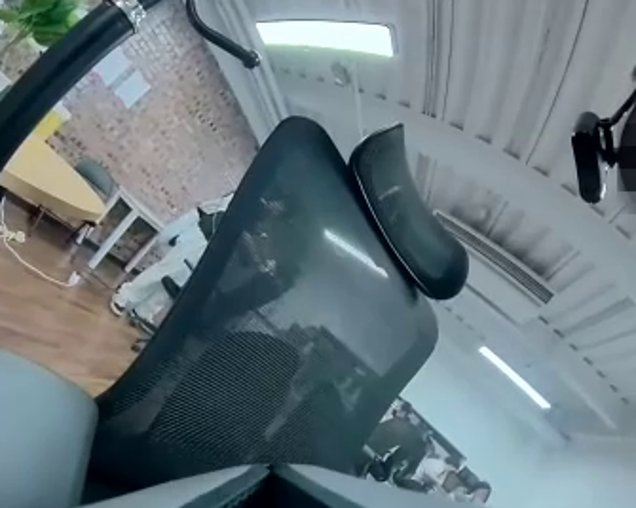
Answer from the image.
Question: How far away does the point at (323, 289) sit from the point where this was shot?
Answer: 39.6 cm

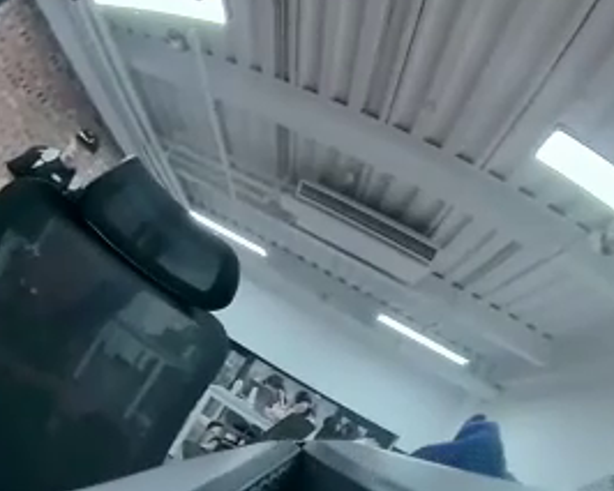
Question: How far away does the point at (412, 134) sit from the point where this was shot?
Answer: 239.1 cm

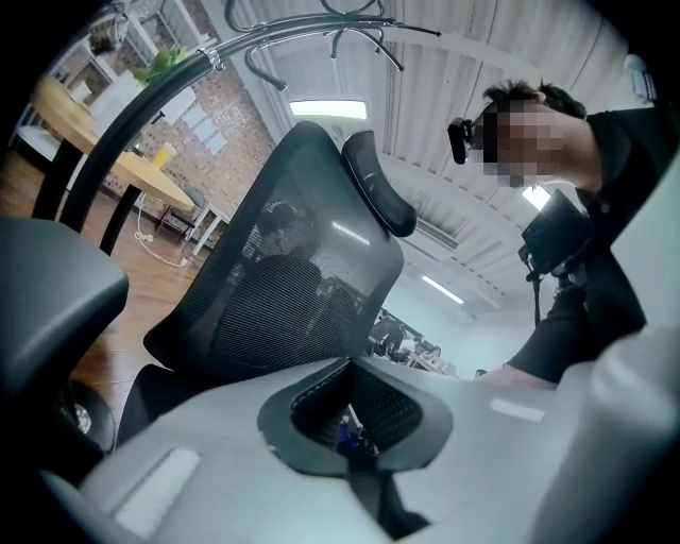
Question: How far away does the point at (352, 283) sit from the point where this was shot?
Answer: 38.4 cm

